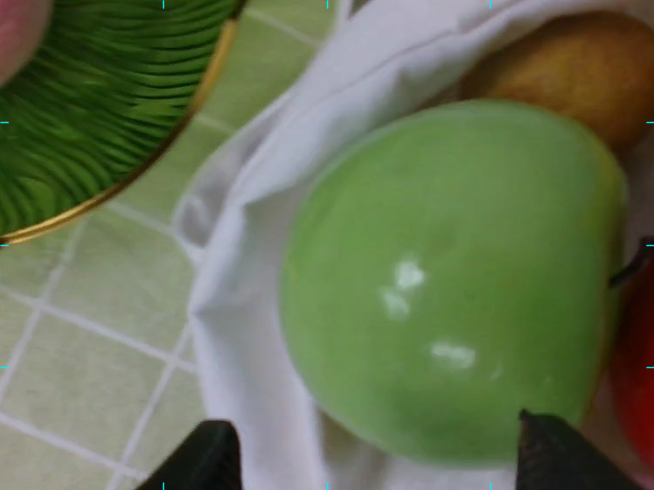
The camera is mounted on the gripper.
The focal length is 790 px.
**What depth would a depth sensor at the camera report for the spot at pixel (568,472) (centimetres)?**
9.3 cm

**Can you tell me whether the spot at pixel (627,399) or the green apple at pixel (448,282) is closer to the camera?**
The green apple at pixel (448,282)

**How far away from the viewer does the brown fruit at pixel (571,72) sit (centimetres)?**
20.3 cm

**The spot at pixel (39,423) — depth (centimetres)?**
27.9 cm

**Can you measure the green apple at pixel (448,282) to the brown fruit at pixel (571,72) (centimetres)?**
8.2 cm

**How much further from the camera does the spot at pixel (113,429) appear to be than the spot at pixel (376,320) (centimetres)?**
12.4 cm

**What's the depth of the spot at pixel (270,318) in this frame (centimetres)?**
21.0 cm

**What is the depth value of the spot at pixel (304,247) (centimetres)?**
17.2 cm

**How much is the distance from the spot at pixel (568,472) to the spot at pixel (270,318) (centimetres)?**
12.5 cm

